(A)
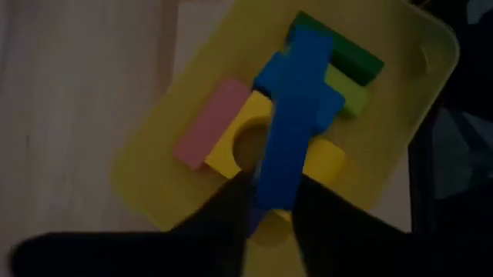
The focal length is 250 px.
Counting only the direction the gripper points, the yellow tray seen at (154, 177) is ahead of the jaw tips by 7.5 cm.
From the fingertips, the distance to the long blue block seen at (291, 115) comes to 3.8 cm.
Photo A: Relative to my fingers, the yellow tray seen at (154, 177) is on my left.
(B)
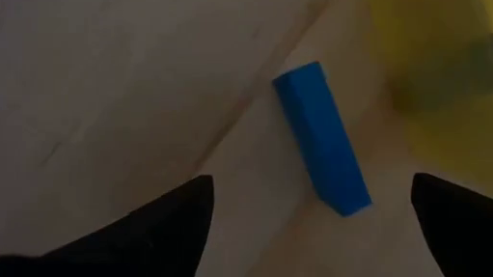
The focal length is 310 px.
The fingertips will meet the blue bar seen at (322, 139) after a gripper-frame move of 0.4 cm to the right, 1.2 cm up and 1.6 cm forward.
